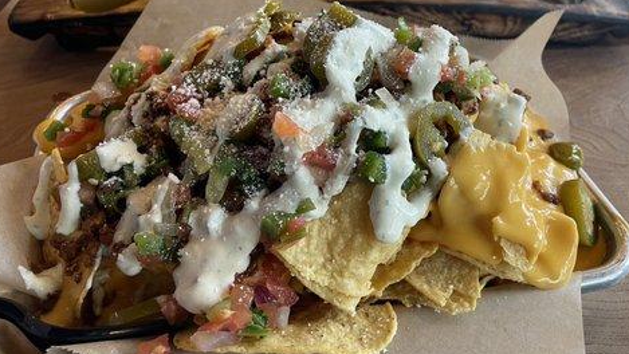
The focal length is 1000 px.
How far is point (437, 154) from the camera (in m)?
0.446
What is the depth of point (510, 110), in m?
0.476
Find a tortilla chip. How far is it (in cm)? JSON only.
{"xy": [319, 335], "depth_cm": 42.4}
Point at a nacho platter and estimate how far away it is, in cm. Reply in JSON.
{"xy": [416, 266], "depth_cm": 44.0}
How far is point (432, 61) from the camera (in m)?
0.462
